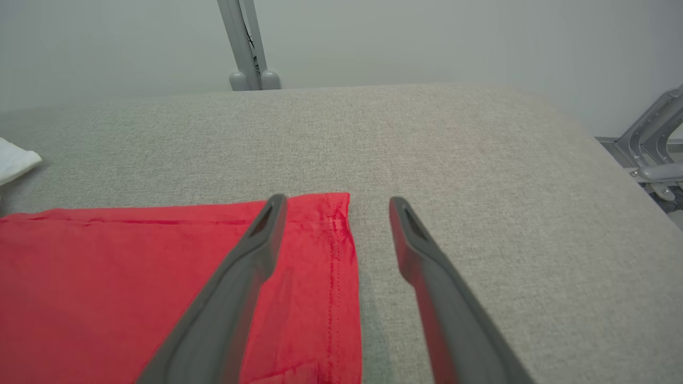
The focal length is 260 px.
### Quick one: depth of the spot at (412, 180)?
~20.9 cm

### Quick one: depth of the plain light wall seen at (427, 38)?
~51.7 cm

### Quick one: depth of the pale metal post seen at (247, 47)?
~53.0 cm

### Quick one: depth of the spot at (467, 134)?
~25.0 cm

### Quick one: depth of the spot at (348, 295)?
~15.1 cm

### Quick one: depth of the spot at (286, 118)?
~26.7 cm

